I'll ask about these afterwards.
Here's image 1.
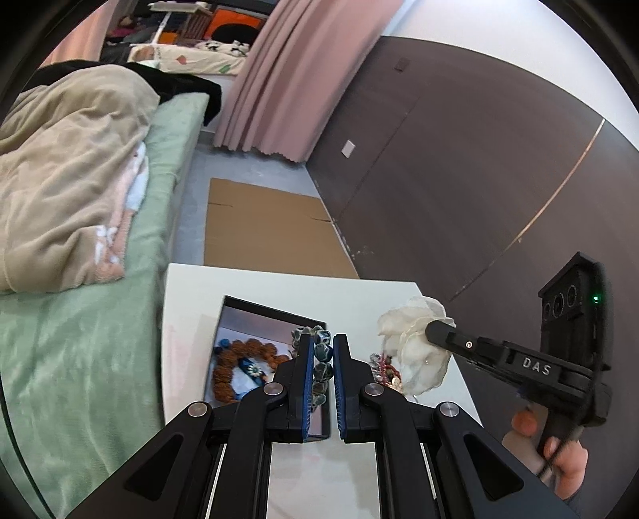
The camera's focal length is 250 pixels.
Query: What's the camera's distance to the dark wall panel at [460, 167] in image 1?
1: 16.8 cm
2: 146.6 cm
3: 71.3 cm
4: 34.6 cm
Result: 3
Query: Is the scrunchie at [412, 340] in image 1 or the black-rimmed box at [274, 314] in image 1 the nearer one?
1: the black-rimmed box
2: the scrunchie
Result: 2
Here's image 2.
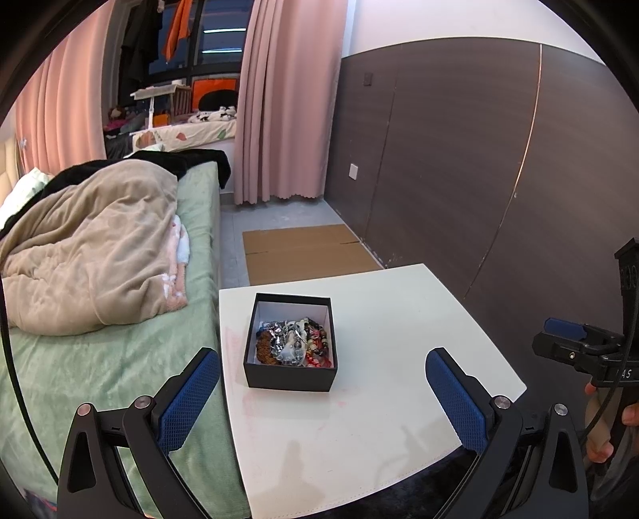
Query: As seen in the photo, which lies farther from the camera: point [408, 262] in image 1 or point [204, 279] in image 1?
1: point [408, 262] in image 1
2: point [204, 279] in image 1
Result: 1
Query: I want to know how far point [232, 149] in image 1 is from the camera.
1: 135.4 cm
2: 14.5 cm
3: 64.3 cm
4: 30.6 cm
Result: 1
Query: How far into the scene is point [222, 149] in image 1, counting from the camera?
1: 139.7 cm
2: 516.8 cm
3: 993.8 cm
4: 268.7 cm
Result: 1
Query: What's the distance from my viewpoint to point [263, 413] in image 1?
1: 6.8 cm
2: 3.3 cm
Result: 1
